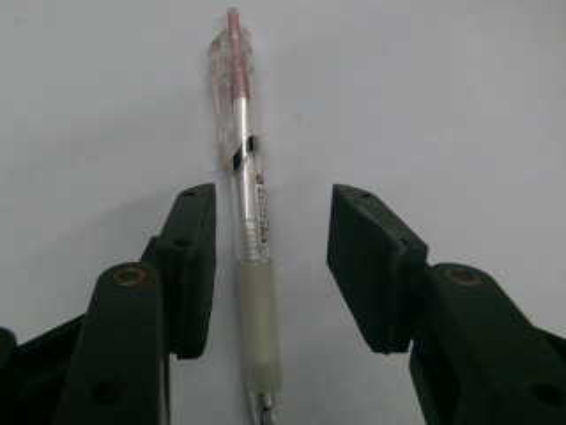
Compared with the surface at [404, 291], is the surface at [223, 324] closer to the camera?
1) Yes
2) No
2
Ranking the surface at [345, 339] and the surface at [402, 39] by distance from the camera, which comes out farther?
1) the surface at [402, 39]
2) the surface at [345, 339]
1
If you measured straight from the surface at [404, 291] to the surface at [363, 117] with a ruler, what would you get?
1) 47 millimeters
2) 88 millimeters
2
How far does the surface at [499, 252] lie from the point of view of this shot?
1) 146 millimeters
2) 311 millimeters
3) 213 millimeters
1
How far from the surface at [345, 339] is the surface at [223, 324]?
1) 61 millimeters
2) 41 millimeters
2
